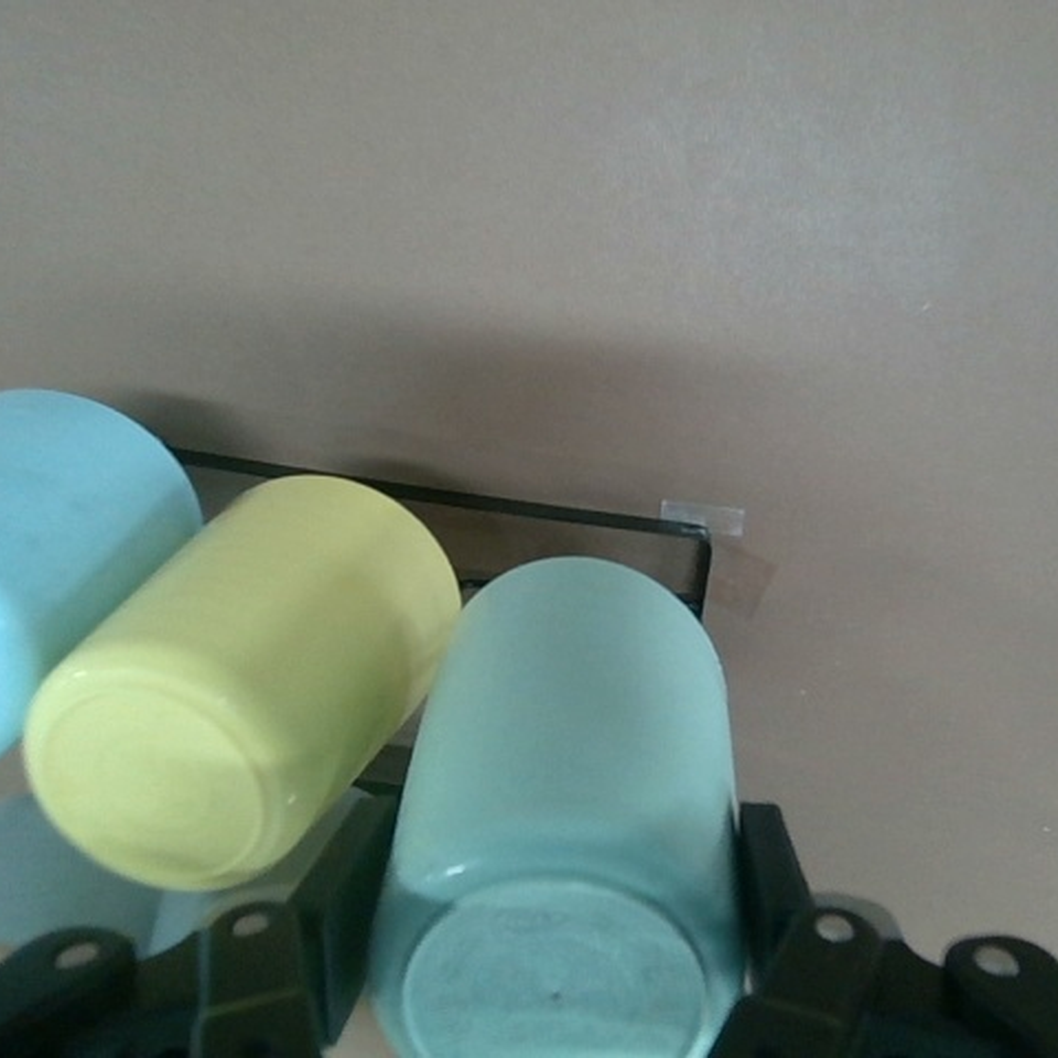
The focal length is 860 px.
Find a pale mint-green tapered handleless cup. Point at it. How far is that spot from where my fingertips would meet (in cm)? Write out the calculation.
Where the fingertips would meet: at (573, 842), depth ≈ 16.4 cm
Pale mint-green tapered handleless cup: at (558, 920), depth ≈ 11.7 cm
Forward = object depth - fingertip depth = 11.7 - 16.4 = -4.7 cm
Right of the fingertips ≈ 0.1 cm
Down from the fingertips ≈ -0.7 cm
Distance = √(forward² + right² + down²) = √((-4.7)² + 0.1² + (-0.7)²) = 4.8 cm
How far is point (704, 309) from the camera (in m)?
0.292
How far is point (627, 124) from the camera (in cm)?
27.5
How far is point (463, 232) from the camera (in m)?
0.286
